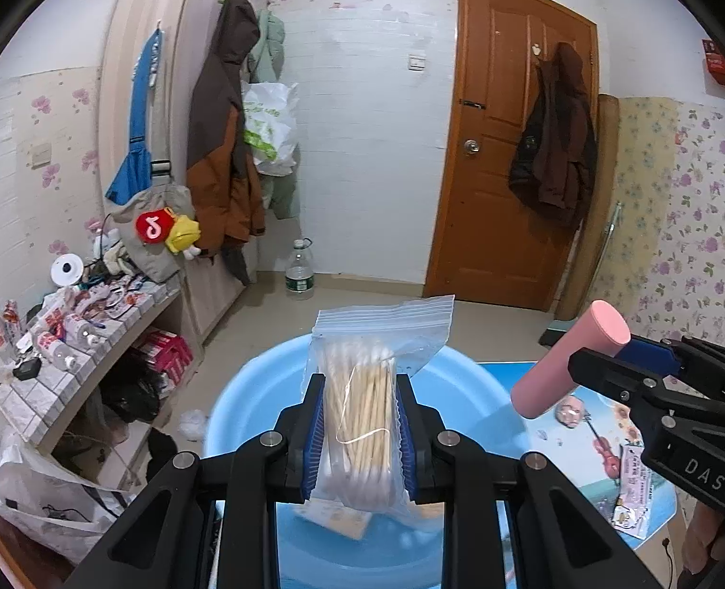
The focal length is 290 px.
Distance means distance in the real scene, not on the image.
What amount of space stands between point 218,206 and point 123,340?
0.52 m

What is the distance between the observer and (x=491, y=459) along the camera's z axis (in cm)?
6.9

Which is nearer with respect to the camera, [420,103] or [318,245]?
[420,103]

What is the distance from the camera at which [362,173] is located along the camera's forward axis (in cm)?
141.4

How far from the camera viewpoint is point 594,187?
1.17 metres

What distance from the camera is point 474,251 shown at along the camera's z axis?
5.136 feet

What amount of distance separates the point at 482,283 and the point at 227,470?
1764 millimetres

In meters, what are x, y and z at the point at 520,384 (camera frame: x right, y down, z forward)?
(0.103, 0.058, 0.165)

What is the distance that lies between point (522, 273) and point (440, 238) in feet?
1.89

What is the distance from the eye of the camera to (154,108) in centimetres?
58.7

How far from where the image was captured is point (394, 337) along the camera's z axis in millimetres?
144

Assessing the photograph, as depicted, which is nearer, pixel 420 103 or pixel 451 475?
pixel 451 475

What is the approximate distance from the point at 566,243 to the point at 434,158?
96.6 cm

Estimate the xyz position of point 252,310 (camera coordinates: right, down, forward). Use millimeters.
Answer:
(-575, 81, 1461)

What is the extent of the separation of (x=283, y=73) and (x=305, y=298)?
1.24 m

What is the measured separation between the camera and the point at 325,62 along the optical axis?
112.1cm

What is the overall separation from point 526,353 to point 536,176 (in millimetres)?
885

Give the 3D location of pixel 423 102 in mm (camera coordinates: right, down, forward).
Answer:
(299, -951, 1209)

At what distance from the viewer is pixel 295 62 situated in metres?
1.12

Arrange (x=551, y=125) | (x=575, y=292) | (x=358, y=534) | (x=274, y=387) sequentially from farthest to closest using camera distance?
1. (x=575, y=292)
2. (x=551, y=125)
3. (x=274, y=387)
4. (x=358, y=534)

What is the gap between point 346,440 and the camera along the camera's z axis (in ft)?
0.35

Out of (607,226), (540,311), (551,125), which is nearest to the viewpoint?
(551,125)

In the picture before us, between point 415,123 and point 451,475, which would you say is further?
point 415,123
